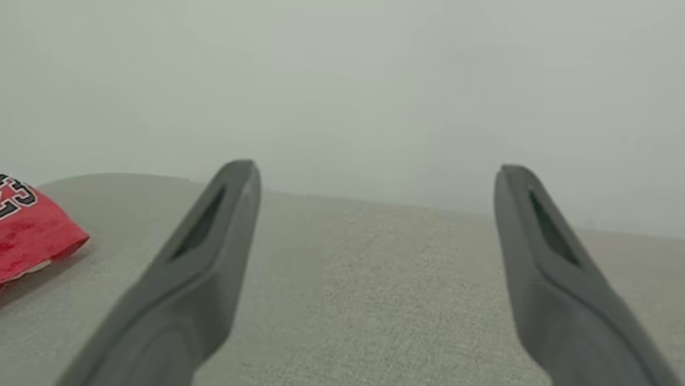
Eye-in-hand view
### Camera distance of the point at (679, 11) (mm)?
Roughly 487 millimeters.

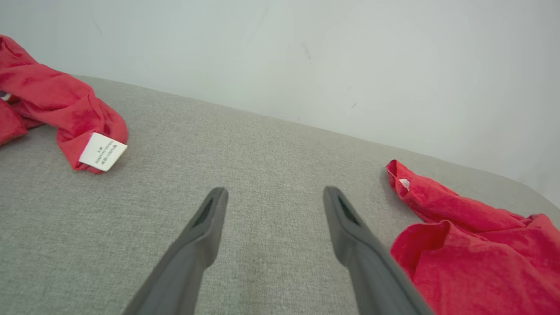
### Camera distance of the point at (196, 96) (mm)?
Roughly 549 millimeters.

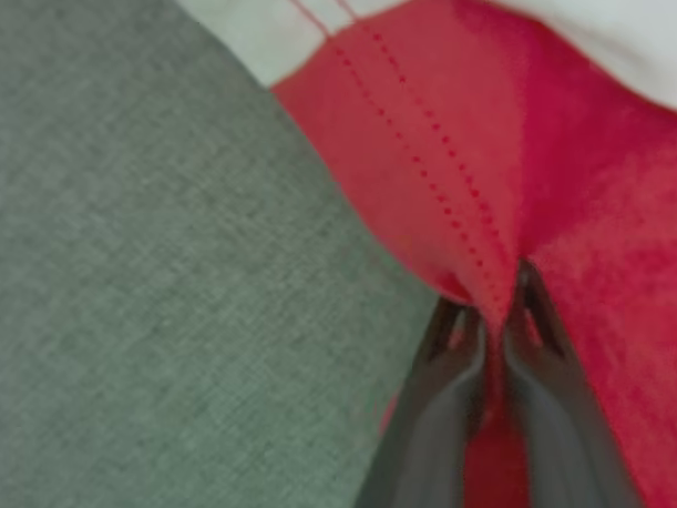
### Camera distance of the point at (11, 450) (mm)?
Roughly 119 millimeters.

